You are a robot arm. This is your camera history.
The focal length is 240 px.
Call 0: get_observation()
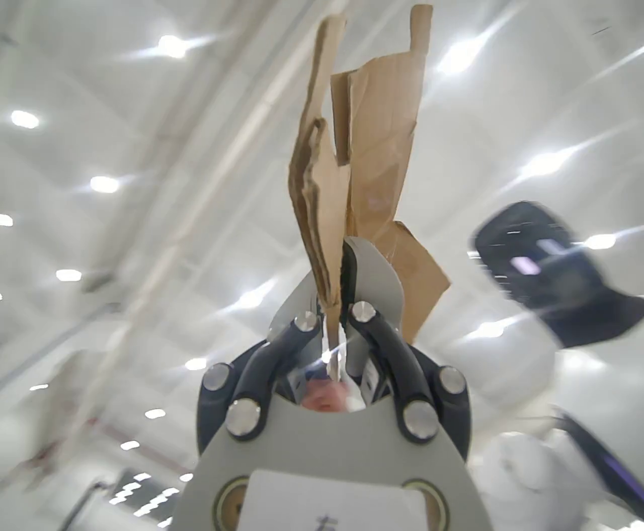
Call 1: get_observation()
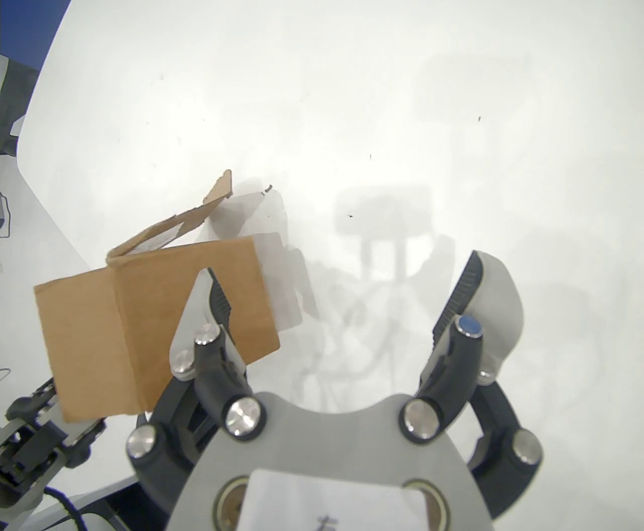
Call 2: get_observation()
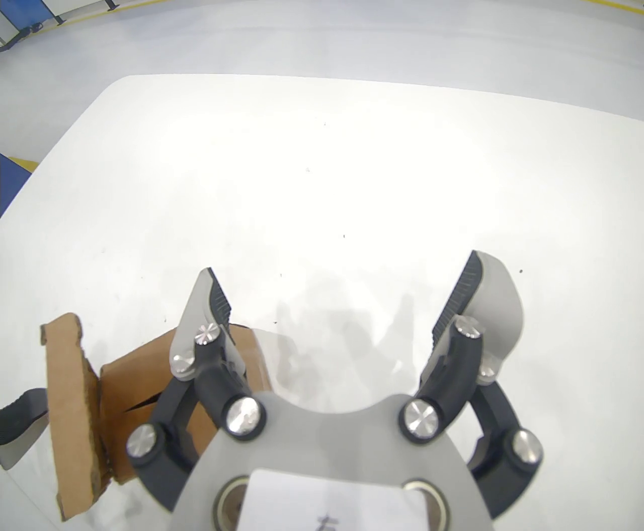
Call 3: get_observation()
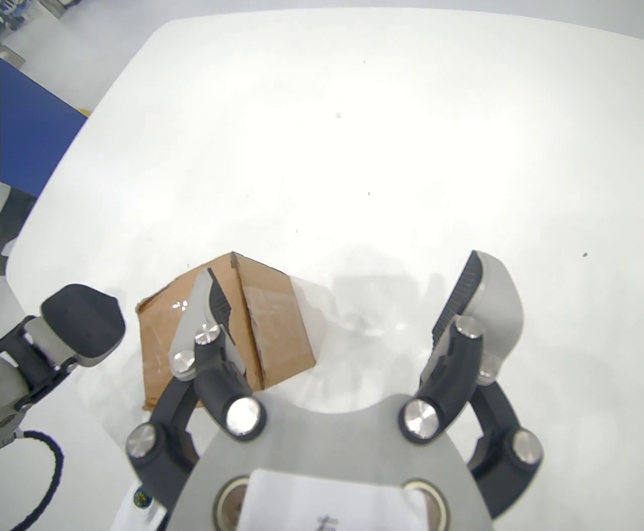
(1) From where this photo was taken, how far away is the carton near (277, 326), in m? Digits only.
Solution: 0.15
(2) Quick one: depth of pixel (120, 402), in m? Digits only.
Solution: 0.23
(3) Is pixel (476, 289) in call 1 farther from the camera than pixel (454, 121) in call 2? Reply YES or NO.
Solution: NO
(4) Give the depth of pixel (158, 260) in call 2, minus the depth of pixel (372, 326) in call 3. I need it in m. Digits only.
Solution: 0.08
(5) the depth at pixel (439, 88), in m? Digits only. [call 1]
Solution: 0.17
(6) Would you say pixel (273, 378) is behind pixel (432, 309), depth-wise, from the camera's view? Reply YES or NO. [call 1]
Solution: YES
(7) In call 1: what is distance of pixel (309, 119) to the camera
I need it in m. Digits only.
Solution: 0.19
